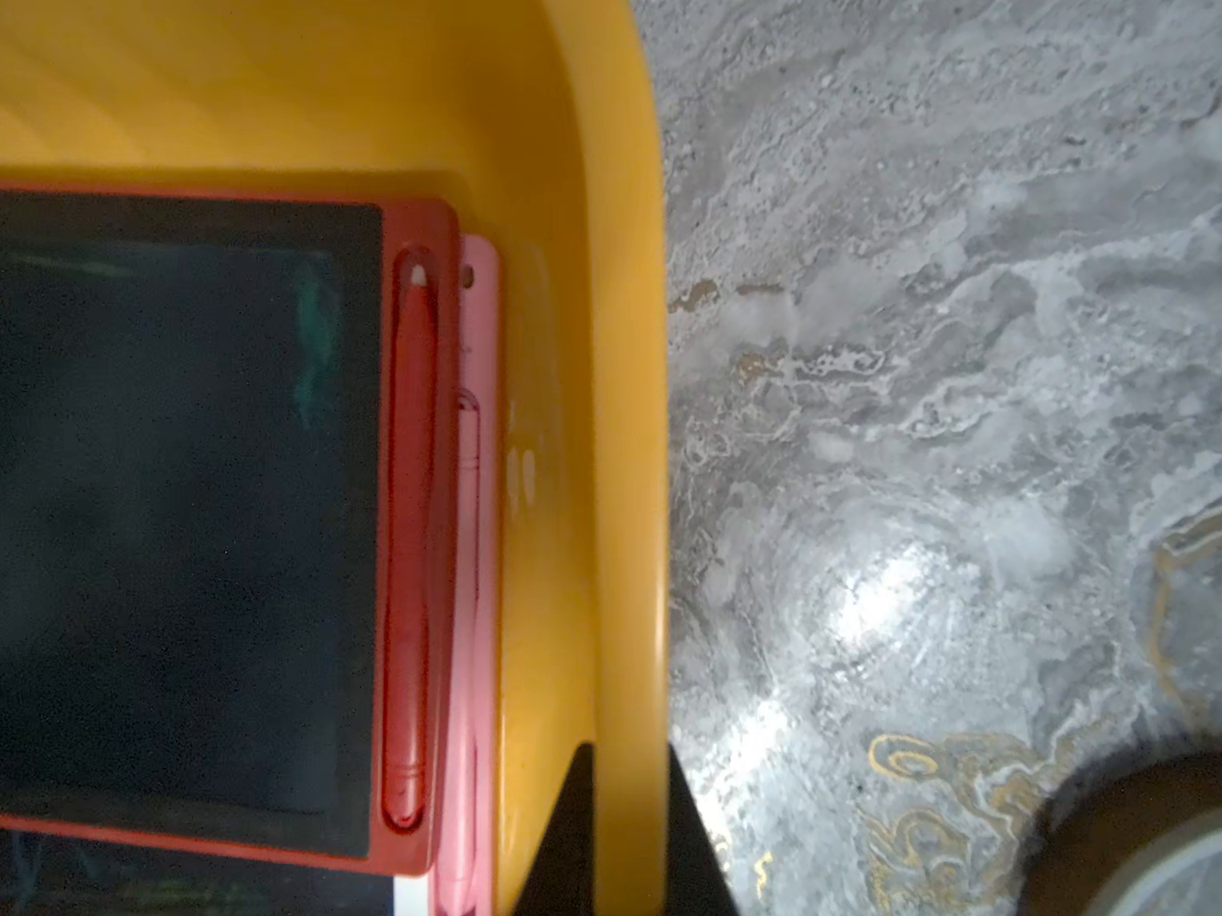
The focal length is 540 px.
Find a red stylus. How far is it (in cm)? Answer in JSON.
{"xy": [414, 308], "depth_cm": 11.4}
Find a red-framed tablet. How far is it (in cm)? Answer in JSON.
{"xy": [174, 368], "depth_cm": 12.2}
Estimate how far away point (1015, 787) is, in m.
0.127
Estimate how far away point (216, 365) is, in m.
0.121
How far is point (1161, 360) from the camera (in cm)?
11.9
